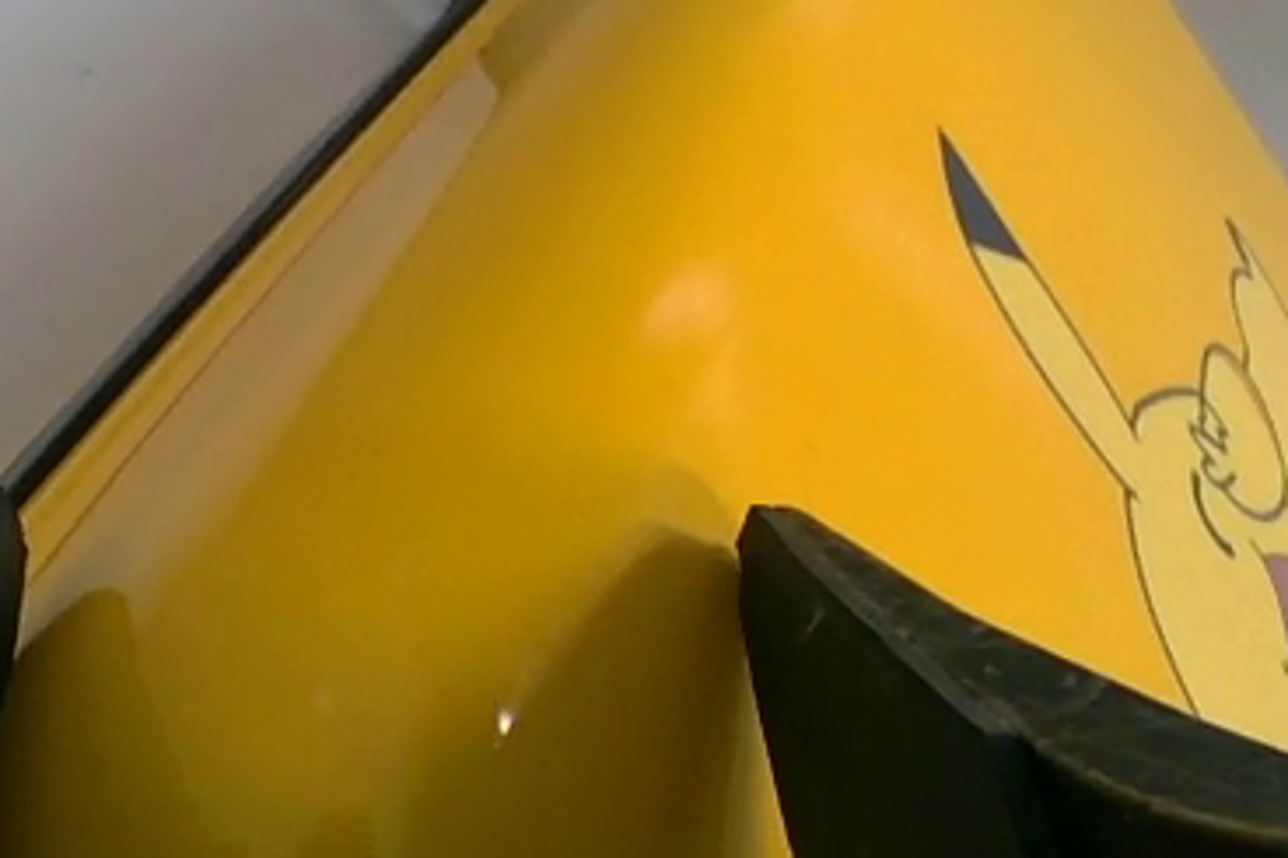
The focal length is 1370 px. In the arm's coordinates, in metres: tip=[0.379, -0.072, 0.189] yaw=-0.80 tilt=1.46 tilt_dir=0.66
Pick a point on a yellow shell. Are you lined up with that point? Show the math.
Yellow shell: at (719, 330)
Where the gripper would land if lowered vertically: (393, 533)
Offset right in the image ≈ 0.024 m
Offset up in the image ≈ 0.023 m
Image right, in the arm's axes = (cos(yaw), sin(yaw)) = (cos(-0.80), sin(-0.80)) = (0.697, -0.717)
Image up, in the arm's axes = (-sin(yaw), cos(yaw)) = (0.717, 0.697)
Move = offset right * image right + offset up * image up = 0.024 * (0.697, -0.717) + 0.023 * (0.717, 0.697) = (0.033, -0.001) m
New position = tip + move = (0.379, -0.072) + (0.033, -0.001) = (0.412, -0.073) m
Distance to move = sqrt(0.033^2 + (-0.001)^2) = 0.033 m
Lined up (within 0.02 m)? 0.033 >= 0.02, so no
